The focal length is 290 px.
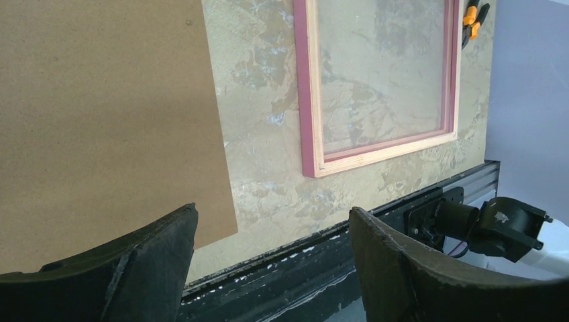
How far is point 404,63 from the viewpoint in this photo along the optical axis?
0.417 meters

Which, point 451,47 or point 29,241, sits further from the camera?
point 451,47

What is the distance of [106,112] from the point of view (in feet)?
0.673

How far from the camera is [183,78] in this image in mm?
234

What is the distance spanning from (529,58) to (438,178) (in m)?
0.356

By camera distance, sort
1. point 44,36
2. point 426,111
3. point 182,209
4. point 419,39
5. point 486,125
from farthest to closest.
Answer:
point 486,125 → point 426,111 → point 419,39 → point 44,36 → point 182,209

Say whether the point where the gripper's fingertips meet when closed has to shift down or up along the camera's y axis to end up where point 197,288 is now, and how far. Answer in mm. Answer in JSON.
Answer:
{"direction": "down", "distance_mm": 93}

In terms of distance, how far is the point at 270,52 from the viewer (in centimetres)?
28.3

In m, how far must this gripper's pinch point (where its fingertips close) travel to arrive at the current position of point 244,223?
0.151

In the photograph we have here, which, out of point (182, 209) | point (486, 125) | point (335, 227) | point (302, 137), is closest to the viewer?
point (182, 209)

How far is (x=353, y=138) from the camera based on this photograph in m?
0.370

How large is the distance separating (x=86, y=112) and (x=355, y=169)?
0.296m

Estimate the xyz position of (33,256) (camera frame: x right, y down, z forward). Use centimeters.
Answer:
(-17.1, 6.2, 19.0)

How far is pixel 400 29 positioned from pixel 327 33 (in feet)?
0.479

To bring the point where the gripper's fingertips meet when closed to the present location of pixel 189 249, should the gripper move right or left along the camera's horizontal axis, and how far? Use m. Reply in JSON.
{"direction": "left", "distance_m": 0.038}

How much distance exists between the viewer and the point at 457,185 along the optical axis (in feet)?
1.884

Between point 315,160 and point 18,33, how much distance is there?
249mm

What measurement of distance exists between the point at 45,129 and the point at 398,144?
396mm

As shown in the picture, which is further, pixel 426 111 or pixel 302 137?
pixel 426 111

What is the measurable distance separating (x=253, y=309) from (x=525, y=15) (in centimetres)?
76.8

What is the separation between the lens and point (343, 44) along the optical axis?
1.116 feet

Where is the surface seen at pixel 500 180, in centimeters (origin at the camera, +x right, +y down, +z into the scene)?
(51.5, 4.2, 69.6)

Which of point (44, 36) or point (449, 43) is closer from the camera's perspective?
point (44, 36)

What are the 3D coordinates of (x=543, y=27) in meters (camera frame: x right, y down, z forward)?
(0.516, -0.277, 0.580)

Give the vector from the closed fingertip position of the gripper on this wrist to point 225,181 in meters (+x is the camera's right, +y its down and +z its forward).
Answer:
(-0.051, -0.008, 0.121)

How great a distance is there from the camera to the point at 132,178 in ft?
0.724

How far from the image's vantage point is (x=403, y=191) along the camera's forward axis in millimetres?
459
